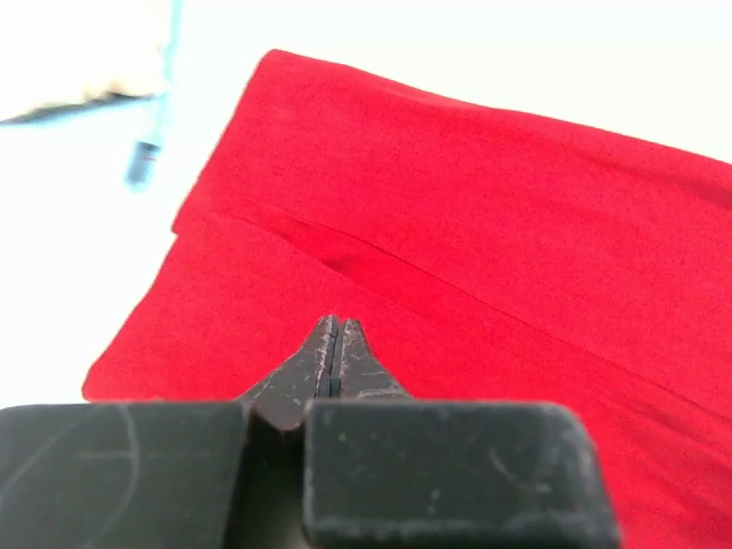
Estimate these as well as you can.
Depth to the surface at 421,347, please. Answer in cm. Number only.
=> 22.0
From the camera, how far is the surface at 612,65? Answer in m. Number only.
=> 0.250
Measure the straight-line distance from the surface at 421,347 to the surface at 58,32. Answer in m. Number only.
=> 0.259
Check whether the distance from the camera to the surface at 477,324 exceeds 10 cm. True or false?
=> true
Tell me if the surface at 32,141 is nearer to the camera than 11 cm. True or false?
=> false
